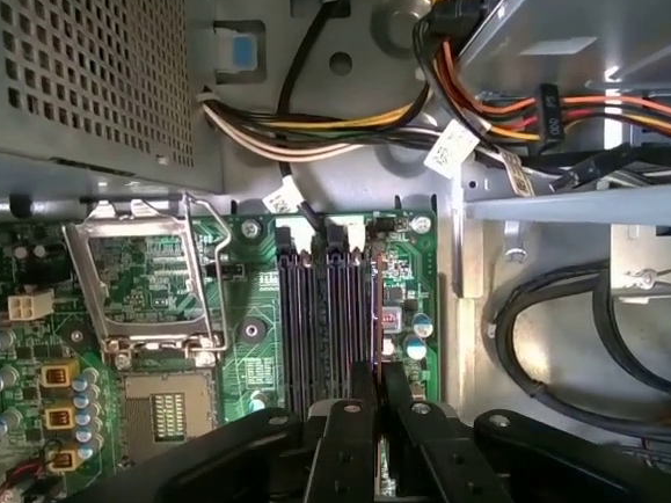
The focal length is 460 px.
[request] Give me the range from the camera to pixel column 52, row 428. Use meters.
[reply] 0.191
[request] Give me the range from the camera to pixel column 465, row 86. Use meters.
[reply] 0.165
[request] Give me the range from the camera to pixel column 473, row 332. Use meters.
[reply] 0.211
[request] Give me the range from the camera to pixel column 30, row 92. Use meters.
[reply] 0.073
